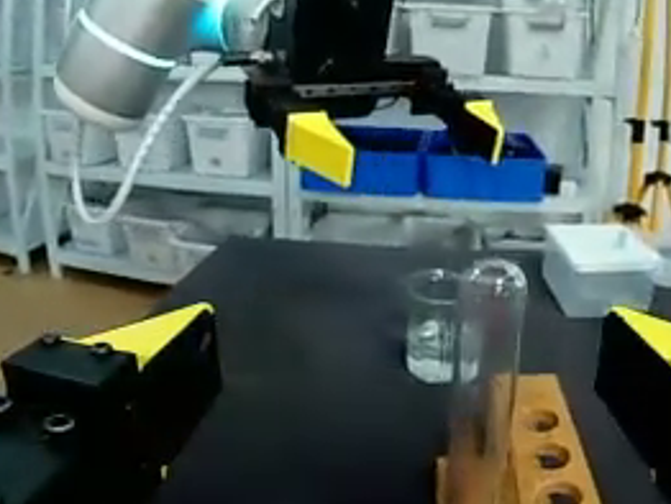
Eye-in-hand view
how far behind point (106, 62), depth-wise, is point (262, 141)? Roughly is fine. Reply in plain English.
From the camera, point (262, 141) is more distant than point (106, 62) by 5 feet.
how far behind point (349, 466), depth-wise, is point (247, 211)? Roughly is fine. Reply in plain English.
From the camera, point (247, 211) is more distant than point (349, 466) by 6 feet.
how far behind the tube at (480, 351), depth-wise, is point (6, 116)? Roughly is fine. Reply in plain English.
From the camera, point (6, 116) is more distant than the tube at (480, 351) by 6 feet.
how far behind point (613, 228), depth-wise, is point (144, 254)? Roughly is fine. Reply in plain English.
From the camera, point (144, 254) is more distant than point (613, 228) by 5 feet.
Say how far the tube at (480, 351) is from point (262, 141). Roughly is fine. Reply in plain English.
Point (262, 141) lies at a distance from the tube at (480, 351) of about 7 feet.
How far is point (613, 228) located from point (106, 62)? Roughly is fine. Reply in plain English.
The direct distance between point (613, 228) and point (106, 62) works out to 2 feet.
